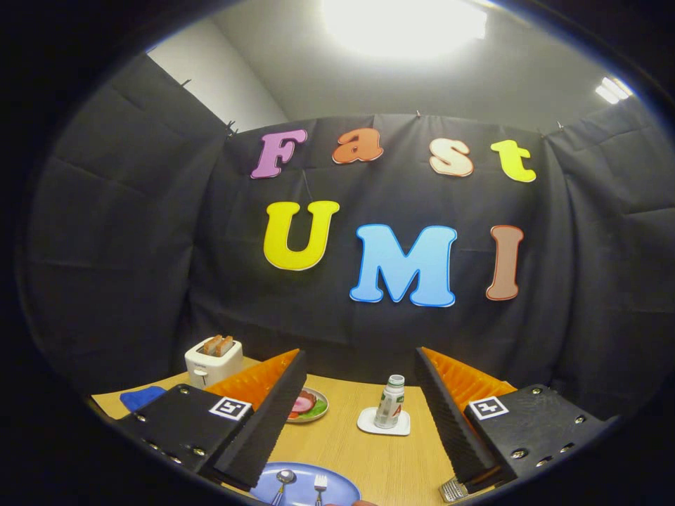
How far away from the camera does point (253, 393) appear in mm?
87

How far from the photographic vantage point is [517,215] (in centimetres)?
44.9

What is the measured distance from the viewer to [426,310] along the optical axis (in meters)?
0.482

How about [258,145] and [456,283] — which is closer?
[456,283]

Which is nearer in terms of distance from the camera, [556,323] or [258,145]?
[556,323]

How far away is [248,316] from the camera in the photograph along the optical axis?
60.4 cm

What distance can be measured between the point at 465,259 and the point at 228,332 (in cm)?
70.5

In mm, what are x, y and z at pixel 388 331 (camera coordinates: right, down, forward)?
(114, 207, 492)

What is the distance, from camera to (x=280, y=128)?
2.215ft

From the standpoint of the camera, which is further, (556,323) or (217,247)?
(217,247)

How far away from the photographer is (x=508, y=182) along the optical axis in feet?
1.525

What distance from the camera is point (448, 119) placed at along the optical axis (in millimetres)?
529

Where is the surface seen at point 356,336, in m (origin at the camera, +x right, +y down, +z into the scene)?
(0.040, 0.228, 0.511)

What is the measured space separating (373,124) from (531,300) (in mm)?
713

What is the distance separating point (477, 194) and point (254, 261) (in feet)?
2.049

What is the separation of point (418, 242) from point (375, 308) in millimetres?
202

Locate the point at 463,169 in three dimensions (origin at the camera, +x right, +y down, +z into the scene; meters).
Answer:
(0.323, -0.258, 0.503)

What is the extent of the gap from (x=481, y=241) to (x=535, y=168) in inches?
13.51

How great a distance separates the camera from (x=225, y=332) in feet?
2.048

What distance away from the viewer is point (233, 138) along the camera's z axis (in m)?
0.730

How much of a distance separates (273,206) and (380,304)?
0.420 m
